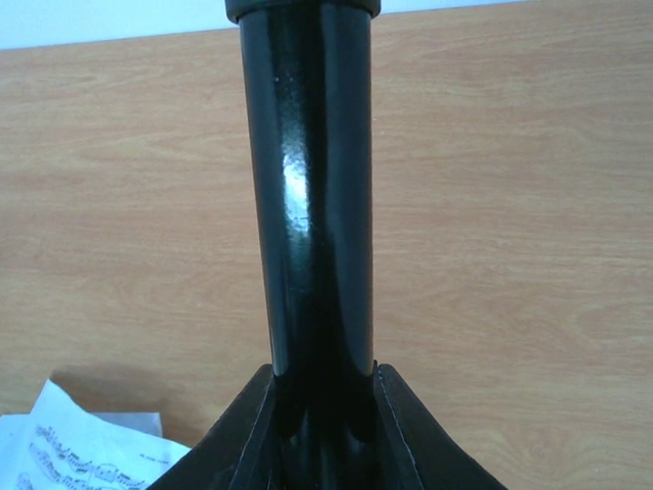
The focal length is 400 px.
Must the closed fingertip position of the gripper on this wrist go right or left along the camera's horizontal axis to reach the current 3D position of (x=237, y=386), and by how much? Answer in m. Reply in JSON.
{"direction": "left", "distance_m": 0.083}

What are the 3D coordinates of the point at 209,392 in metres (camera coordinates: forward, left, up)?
(0.385, 0.110, -0.145)

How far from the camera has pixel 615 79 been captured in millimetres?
410

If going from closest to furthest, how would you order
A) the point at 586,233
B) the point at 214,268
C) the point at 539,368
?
the point at 539,368, the point at 586,233, the point at 214,268

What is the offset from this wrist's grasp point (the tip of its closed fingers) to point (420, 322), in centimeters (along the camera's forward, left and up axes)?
(27.4, -8.9, -4.0)

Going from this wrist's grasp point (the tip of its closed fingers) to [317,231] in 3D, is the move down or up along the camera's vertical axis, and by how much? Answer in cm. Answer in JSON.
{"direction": "up", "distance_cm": 3.6}

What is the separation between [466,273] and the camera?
37.6 cm

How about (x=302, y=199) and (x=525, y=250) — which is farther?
(x=525, y=250)

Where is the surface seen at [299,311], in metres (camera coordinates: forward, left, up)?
(0.077, 0.005, -0.013)

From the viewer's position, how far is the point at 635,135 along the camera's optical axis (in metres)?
0.388

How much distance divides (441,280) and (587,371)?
5.47 inches

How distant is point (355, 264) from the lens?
0.257 feet

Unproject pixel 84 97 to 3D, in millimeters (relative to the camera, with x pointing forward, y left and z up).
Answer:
(543, 327, 198)

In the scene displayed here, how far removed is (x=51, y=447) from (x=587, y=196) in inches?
21.96

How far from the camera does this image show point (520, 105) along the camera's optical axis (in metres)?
0.420

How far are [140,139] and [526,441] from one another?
0.523 metres

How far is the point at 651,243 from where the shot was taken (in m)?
0.354

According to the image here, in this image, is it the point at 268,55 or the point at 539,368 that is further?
the point at 539,368

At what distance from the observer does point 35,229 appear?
19.15 inches

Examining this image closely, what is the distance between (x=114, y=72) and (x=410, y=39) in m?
0.398

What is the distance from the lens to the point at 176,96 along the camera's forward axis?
51.2 centimetres

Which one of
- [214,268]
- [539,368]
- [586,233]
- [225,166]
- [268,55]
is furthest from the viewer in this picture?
[225,166]

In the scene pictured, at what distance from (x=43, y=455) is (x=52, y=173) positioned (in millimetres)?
331

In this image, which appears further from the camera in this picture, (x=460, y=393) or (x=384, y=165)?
(x=384, y=165)

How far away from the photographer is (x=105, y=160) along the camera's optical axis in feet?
1.641

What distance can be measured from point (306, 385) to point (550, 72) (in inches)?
18.70

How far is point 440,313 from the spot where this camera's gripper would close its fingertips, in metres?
0.295
